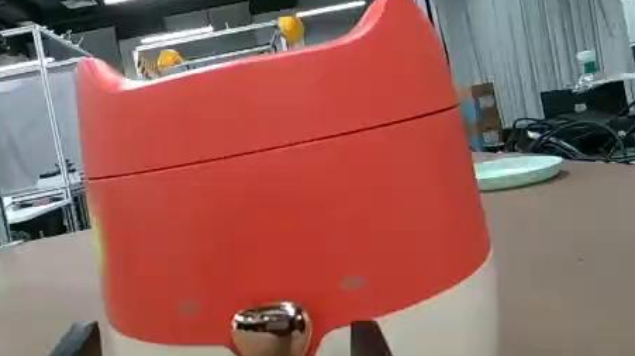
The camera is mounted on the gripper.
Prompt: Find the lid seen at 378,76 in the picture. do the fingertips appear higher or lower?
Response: Lower

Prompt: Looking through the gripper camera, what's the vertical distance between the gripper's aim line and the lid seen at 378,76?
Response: 73 millimeters up

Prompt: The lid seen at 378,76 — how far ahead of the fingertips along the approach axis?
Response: 35 millimeters

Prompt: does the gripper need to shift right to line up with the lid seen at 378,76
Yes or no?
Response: Yes

